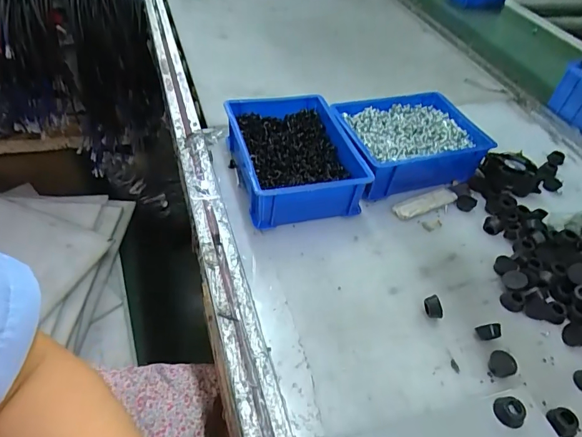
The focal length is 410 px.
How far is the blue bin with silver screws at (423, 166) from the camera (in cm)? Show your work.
Opposite edges: (330, 106), (496, 146)
Real span ≈ 24.7 cm
Apparent span = √((496 − 330)² + (146 − 106)²) = 171 px
Depth = focal length × real span ÷ apparent span = 410 × 24.7 ÷ 171 = 59.2 cm
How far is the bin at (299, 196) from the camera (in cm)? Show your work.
Opposite edges: (237, 170), (371, 170)
Real span ≈ 18.0 cm
Apparent span = 371 − 237 = 134 px
Depth = focal length × real span ÷ apparent span = 410 × 18.0 ÷ 134 = 55.1 cm
